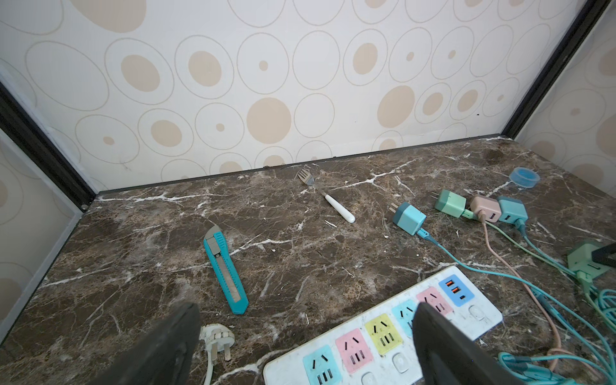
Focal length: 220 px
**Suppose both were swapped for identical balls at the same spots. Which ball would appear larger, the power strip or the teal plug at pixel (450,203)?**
The power strip.

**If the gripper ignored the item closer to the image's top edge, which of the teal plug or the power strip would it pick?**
The power strip.

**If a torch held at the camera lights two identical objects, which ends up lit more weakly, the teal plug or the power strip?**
The teal plug.

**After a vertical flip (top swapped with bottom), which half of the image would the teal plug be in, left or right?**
Right.

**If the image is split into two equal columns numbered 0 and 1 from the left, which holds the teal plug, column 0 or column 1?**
Column 1.

